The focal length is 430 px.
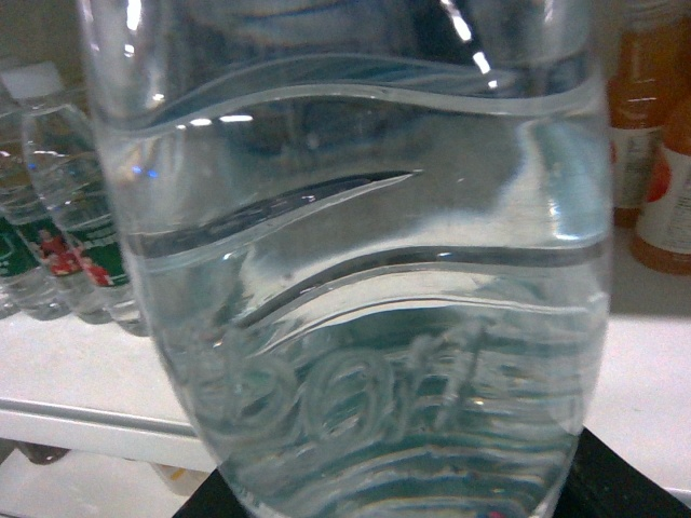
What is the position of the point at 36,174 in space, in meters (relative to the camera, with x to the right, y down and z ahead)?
(-0.223, -0.066, 0.303)

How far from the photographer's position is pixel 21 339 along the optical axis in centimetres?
41.7

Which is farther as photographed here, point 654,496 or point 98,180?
point 98,180

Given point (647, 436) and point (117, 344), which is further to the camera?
point (117, 344)

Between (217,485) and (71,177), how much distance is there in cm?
30.4

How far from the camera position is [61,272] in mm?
371

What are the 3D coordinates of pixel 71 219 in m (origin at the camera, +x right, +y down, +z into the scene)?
(-0.203, -0.035, 0.312)

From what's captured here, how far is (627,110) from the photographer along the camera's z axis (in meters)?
0.345

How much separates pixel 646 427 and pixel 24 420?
0.455m

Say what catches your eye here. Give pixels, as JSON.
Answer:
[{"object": "clear ribbed water bottle", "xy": [356, 248]}]

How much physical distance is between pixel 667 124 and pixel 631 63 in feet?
0.196

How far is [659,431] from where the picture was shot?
0.261m

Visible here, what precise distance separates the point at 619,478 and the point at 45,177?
36.0 centimetres

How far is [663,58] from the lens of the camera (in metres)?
0.324

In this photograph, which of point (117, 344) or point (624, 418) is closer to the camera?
point (624, 418)

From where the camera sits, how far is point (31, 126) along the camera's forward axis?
0.291 meters

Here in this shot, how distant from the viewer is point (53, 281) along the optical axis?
1.254 feet

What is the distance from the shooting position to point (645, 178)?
1.204 ft
